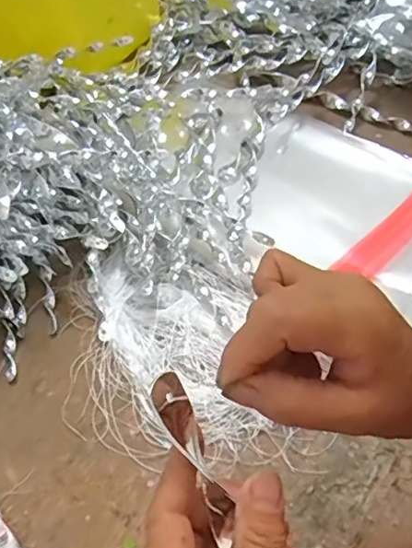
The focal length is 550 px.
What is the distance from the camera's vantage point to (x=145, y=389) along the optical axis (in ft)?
1.504

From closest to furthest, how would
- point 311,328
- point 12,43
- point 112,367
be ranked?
1. point 311,328
2. point 112,367
3. point 12,43

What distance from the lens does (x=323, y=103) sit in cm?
72.6

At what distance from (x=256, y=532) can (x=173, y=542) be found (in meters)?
0.035

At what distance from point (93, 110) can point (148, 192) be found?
0.601 feet

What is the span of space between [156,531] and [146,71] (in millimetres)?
689

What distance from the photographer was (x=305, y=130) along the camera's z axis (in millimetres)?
678

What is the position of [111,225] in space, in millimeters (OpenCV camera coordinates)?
(-95, -50, 557)

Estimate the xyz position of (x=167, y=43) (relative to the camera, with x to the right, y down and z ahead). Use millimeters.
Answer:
(-60, -358, 842)

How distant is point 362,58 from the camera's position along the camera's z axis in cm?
75.2

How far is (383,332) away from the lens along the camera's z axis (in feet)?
0.766

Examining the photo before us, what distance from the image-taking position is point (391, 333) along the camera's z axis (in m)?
0.236

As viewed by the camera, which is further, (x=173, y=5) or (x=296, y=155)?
(x=173, y=5)

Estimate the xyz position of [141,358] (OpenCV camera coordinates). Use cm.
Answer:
(-5.5, 7.2, 47.5)

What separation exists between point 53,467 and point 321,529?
19.8 centimetres

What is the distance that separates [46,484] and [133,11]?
0.664 meters

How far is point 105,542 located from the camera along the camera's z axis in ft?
1.273

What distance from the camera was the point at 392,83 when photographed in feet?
2.419

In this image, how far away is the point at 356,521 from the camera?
384mm

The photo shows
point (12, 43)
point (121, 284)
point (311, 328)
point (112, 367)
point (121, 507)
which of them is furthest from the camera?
point (12, 43)

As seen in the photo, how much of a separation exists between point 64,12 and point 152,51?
0.142m

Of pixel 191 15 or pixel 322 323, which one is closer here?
pixel 322 323

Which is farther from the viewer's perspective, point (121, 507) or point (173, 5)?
point (173, 5)
